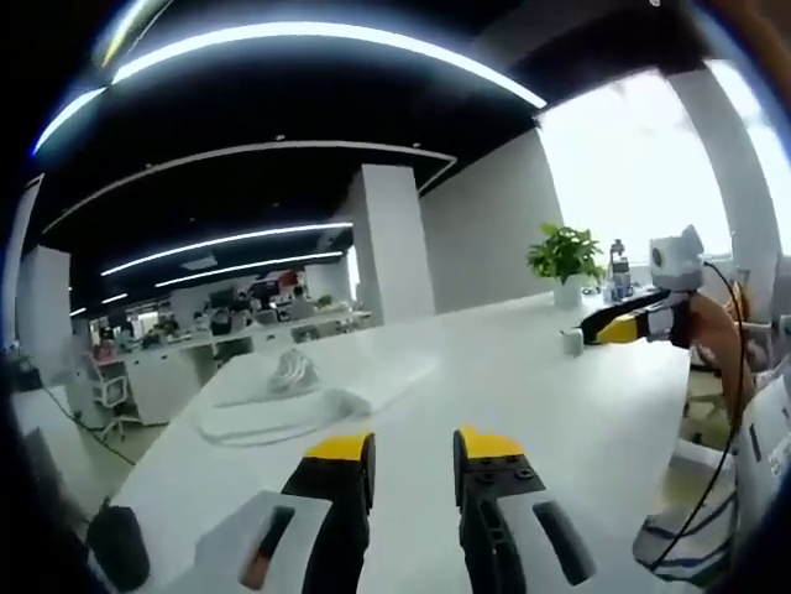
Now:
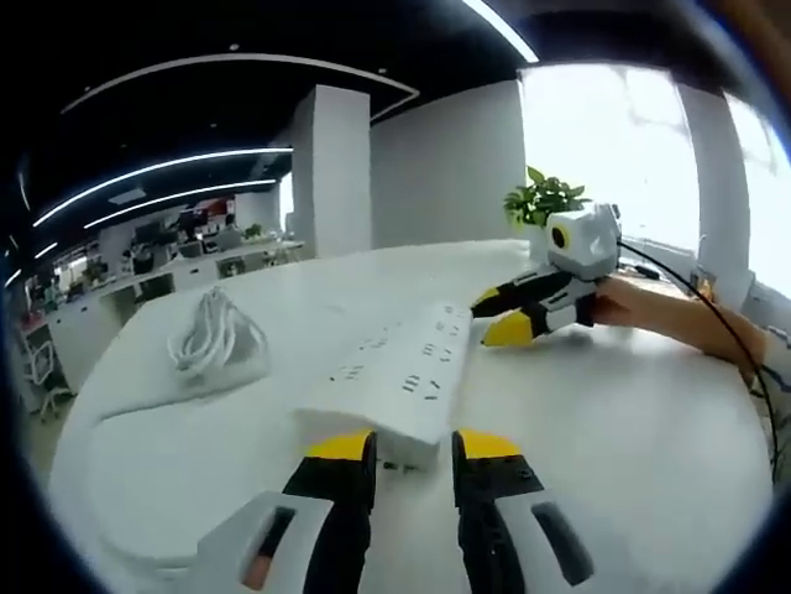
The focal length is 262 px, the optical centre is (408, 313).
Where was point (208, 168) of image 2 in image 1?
[275, 242]
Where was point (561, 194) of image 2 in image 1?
[575, 241]
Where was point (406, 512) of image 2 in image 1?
[352, 426]
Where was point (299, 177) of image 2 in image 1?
[362, 249]
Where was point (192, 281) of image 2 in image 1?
[269, 345]
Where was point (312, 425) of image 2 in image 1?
[330, 396]
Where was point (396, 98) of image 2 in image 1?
[437, 167]
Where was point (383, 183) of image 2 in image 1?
[440, 250]
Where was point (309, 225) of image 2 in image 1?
[375, 295]
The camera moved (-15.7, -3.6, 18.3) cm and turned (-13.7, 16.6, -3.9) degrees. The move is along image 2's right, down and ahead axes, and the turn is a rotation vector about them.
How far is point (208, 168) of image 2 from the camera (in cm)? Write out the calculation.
Same point in image 1: (275, 242)
Lens distortion: too large to triangulate
Estimated depth ≈ 321.8 cm
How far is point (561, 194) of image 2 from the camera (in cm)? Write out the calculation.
Same point in image 1: (575, 241)
Lens distortion: too large to triangulate
Estimated depth ≈ 81.2 cm
